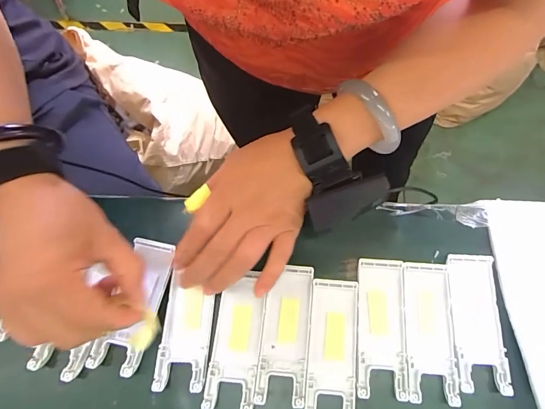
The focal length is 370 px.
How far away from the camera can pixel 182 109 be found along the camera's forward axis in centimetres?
80.4

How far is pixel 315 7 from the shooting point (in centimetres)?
21.6

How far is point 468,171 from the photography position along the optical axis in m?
1.12

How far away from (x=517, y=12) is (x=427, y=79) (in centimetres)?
7.3

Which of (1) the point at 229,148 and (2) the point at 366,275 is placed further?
(1) the point at 229,148

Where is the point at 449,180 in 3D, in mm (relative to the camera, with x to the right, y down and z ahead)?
(556, -74, 1127)

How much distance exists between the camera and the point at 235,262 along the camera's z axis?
29.9 cm

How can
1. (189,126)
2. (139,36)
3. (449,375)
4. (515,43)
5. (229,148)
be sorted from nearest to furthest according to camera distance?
1. (515,43)
2. (449,375)
3. (189,126)
4. (229,148)
5. (139,36)

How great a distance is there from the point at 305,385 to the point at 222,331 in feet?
0.26

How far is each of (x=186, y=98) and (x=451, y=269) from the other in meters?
0.67

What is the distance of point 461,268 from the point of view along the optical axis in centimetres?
31.9

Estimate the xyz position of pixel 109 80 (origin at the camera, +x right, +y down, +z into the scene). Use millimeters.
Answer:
(-319, -244, 748)

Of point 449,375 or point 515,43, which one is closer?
point 515,43

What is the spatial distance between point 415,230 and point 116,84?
25.30 inches

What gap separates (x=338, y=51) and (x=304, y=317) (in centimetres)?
23.8

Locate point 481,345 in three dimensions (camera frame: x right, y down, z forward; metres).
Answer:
(0.172, 0.116, 0.303)

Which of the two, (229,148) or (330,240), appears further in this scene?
(229,148)

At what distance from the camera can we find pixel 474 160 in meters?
1.12

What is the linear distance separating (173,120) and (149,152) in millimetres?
88

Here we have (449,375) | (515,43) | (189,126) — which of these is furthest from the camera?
(189,126)

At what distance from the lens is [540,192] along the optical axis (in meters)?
1.02

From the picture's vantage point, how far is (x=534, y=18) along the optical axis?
239mm

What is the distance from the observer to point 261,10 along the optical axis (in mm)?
242
